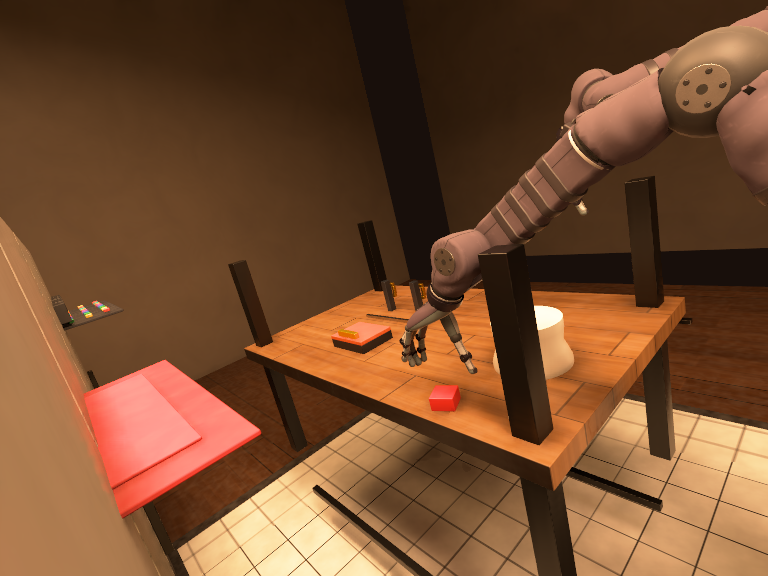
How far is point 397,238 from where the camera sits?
5.341m

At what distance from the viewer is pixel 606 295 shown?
1154 millimetres

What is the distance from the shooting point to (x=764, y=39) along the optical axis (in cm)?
35.7

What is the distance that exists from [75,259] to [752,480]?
13.817 feet

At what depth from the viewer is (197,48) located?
3683mm

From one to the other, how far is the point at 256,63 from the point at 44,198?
2276 mm

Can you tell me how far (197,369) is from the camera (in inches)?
148.40

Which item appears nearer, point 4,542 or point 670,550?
point 4,542

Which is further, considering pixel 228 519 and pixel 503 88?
pixel 503 88

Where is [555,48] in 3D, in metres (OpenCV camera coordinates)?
(1.773, -2.476, 4.145)

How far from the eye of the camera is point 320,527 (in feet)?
5.494

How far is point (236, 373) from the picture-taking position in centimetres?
366.8

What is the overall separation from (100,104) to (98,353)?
6.609 ft

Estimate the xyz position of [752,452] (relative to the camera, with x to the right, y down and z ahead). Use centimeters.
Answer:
(139.2, 62.2, 151.5)

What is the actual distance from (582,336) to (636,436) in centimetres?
112.7

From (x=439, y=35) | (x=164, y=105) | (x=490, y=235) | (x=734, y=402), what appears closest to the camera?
(x=490, y=235)

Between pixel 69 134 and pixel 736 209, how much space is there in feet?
18.316

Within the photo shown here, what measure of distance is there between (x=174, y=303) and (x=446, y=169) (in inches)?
153.54

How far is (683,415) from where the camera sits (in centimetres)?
178.5

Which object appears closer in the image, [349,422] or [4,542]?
[4,542]

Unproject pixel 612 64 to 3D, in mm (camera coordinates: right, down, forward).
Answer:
(2185, -2138, 3835)

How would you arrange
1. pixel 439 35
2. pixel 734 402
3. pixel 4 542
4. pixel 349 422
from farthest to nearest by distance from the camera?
pixel 439 35 → pixel 349 422 → pixel 734 402 → pixel 4 542

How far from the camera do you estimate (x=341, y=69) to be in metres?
4.693
